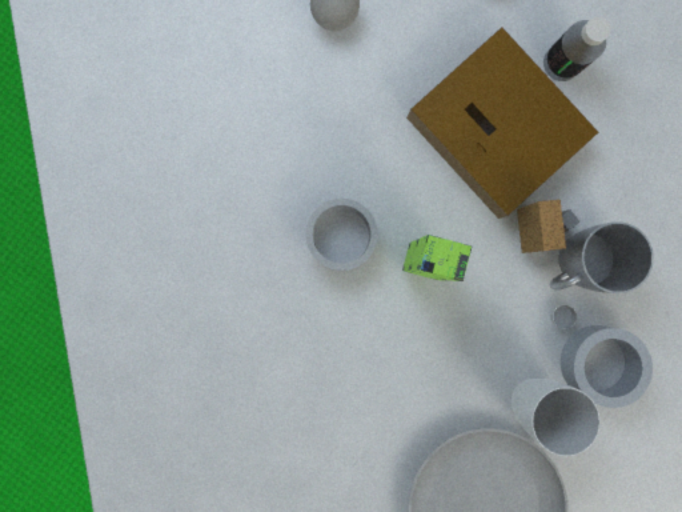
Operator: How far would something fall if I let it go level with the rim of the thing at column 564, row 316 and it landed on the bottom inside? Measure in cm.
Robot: 1.2 centimetres.
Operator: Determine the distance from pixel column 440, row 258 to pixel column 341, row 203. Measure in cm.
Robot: 17.9 centimetres.
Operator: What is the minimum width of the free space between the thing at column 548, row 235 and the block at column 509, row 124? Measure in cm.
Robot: 0.7 centimetres.
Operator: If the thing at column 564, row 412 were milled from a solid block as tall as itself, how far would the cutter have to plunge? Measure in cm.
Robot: 11.3 centimetres.
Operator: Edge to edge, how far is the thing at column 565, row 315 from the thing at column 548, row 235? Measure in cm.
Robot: 7.6 centimetres.
